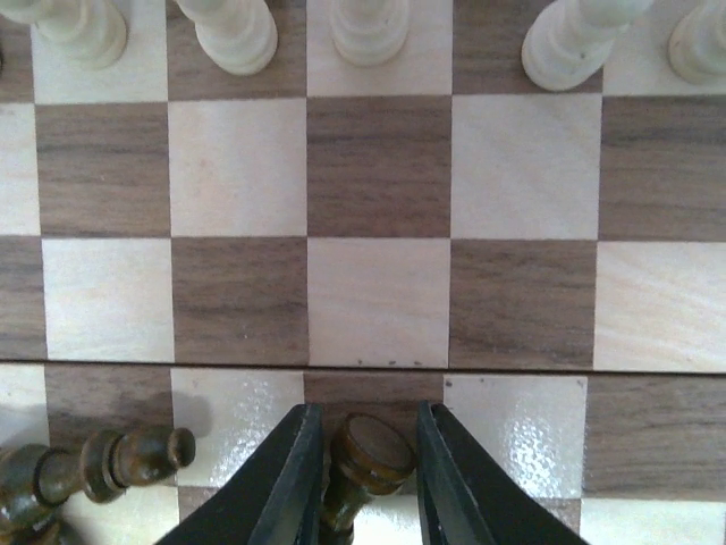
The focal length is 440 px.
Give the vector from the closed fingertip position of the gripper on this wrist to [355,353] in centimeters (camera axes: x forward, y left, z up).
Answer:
(0.2, 0.3, 1.7)

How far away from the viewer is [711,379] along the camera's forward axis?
0.093 metres

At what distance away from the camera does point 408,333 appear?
96 mm

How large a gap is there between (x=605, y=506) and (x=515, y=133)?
0.275 ft

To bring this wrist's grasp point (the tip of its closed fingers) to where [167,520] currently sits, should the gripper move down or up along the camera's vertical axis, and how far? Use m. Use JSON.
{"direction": "down", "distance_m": 0.024}

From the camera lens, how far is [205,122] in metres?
0.095

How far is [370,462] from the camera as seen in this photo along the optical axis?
8.7 cm

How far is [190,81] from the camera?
9.5 cm

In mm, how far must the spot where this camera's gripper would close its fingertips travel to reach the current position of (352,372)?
13

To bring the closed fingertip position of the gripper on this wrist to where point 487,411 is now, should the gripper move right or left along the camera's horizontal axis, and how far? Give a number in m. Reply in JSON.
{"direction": "right", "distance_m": 0.026}

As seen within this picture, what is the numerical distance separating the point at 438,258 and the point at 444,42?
4.5 centimetres

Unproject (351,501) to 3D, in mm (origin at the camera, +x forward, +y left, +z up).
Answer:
(90, 2, -47)

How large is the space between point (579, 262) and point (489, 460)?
48mm

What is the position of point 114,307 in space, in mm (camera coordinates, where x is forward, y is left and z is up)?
(100, 56, -8)

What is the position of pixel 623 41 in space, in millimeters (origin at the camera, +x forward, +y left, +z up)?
(89, -53, 47)

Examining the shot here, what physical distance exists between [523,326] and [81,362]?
0.101 m

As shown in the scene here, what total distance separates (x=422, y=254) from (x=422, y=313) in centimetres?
1.3

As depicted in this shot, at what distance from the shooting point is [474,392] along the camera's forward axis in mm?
96

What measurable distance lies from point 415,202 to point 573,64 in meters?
0.039

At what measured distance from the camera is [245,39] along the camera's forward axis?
0.084 metres

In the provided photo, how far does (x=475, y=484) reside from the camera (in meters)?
0.061

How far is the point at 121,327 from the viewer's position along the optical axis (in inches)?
3.95
